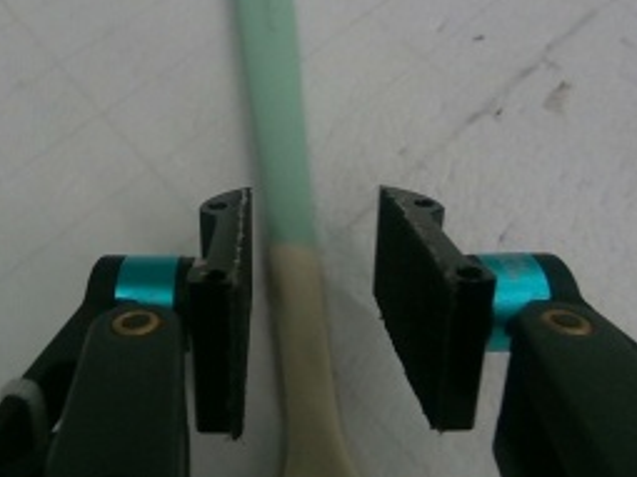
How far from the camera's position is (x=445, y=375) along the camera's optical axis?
0.075m

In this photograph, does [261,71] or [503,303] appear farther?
[261,71]

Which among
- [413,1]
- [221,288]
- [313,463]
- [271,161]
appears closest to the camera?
[221,288]

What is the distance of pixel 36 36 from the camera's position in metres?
0.130

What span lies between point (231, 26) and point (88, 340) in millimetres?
101

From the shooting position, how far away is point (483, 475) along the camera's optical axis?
0.106 meters

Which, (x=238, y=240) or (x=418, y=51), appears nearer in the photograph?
(x=238, y=240)

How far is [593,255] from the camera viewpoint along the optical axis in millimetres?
126

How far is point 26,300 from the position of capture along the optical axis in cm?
10.7

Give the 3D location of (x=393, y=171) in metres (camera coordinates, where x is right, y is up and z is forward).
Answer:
(0.017, 0.016, 0.128)

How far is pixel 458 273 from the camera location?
0.240ft

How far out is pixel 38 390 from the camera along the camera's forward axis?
64 millimetres

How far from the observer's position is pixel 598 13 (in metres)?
0.153

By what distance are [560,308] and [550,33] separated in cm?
10.3

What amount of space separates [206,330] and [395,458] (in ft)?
0.178

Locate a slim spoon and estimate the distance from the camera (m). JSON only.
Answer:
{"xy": [281, 151], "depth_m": 0.124}

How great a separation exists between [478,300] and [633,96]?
10.3 cm

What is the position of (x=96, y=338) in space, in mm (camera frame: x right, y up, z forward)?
(-27, -12, 63)
